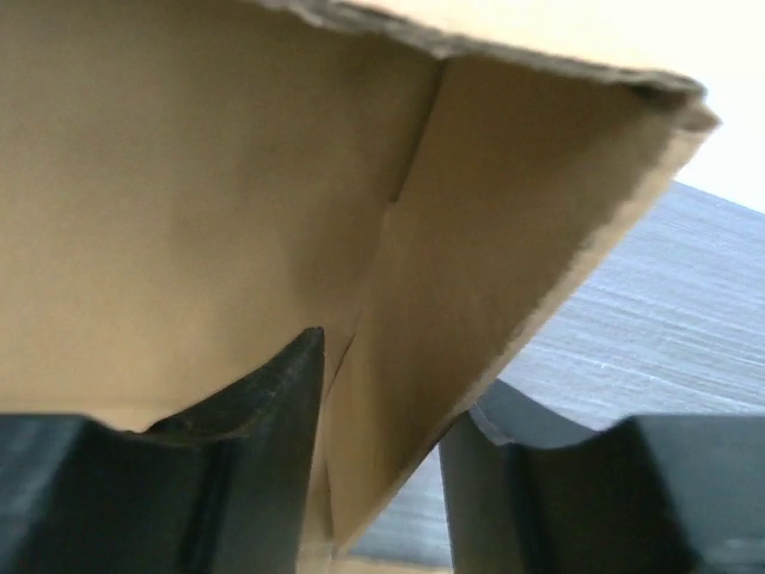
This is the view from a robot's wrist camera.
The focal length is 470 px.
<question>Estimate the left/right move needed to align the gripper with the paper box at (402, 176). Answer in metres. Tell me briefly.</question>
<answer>0.008 m to the right or so.</answer>
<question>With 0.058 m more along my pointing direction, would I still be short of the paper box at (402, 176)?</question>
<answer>nope</answer>
